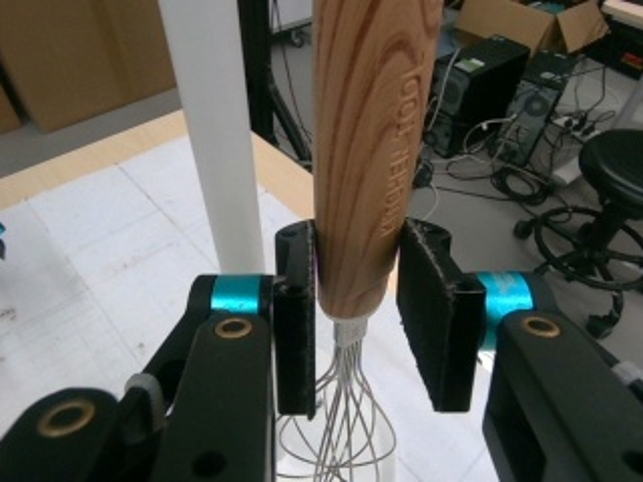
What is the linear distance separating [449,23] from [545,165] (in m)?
1.452

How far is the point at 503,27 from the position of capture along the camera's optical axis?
7.419ft

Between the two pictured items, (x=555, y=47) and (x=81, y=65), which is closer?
(x=81, y=65)

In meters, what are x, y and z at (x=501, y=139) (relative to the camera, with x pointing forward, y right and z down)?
(1.693, 0.693, -0.391)

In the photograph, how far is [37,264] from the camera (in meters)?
0.509

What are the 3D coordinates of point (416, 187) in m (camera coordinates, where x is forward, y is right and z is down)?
(1.654, 0.359, -0.201)

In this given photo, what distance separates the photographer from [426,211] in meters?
1.575

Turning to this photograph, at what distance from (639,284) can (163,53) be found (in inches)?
77.65

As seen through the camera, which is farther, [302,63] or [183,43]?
[302,63]

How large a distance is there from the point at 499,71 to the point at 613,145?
61.6 cm

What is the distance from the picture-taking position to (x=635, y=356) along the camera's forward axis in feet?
4.007

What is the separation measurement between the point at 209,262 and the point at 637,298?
1.396 meters

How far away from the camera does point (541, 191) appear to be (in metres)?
1.611

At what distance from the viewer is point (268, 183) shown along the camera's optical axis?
2.069 feet

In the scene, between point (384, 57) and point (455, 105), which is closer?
point (384, 57)

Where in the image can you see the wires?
(340, 422)

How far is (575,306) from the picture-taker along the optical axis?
1322mm

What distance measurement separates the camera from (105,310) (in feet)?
1.544
